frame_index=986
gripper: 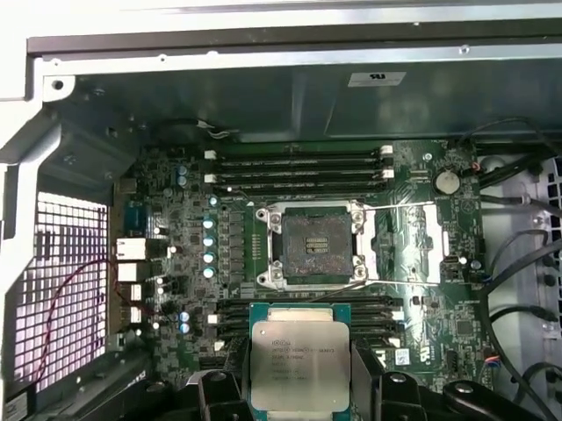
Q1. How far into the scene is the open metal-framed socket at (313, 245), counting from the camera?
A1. 29.7 cm.

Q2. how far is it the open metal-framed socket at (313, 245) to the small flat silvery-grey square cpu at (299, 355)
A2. 15.3 cm.

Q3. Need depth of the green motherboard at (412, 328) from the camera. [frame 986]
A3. 29.2 cm.

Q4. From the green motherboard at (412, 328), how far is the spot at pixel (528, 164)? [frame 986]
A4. 17.9 cm.

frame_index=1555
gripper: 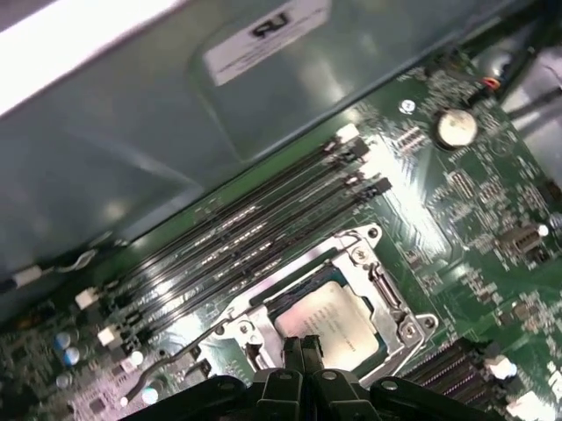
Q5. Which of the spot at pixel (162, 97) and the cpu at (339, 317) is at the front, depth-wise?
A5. The spot at pixel (162, 97).

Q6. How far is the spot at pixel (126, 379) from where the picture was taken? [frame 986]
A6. 25.1 cm.

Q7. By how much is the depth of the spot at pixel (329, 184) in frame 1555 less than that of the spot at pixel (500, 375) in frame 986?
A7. 11.3 cm.

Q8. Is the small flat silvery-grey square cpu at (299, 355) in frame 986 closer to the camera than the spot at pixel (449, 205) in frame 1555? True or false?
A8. True.

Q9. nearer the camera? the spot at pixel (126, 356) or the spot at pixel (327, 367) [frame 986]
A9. The spot at pixel (327, 367).

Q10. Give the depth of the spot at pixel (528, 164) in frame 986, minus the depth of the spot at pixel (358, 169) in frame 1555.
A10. 13.4 cm.

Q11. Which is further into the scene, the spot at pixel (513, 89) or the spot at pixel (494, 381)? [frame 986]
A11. The spot at pixel (494, 381).

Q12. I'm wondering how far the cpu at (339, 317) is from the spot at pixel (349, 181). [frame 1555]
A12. 7.0 cm.

